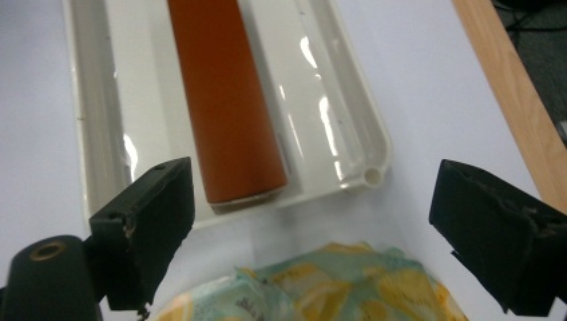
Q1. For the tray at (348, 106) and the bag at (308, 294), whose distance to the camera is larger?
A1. The tray

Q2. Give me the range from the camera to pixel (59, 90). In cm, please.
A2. 22.7 centimetres

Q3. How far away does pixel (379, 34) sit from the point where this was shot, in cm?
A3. 28.9 centimetres

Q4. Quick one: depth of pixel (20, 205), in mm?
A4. 202 millimetres

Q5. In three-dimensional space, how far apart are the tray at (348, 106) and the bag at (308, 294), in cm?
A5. 16.5 centimetres

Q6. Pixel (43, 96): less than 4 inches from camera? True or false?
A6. False

